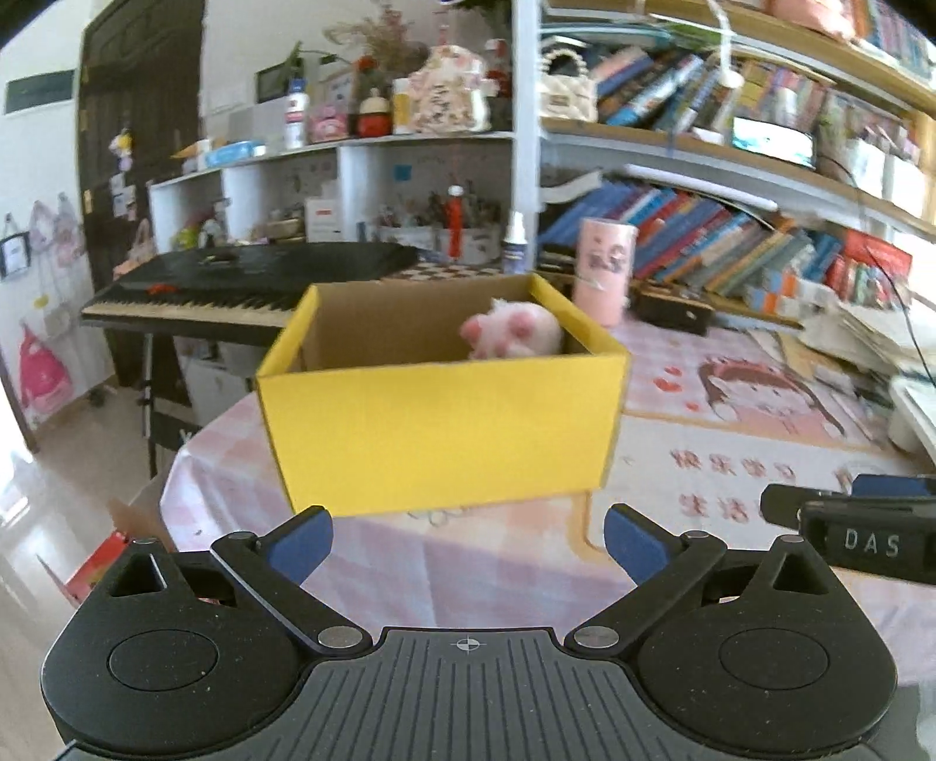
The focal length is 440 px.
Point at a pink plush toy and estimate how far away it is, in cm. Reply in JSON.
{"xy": [515, 331], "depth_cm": 32.9}
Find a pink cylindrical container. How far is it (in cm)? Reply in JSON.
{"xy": [606, 270], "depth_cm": 59.4}
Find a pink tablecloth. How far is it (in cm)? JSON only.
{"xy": [732, 457], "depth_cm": 35.6}
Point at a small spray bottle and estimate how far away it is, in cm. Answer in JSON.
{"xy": [515, 243], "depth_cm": 60.9}
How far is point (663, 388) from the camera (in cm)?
47.0
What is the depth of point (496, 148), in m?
0.90
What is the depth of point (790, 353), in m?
0.56
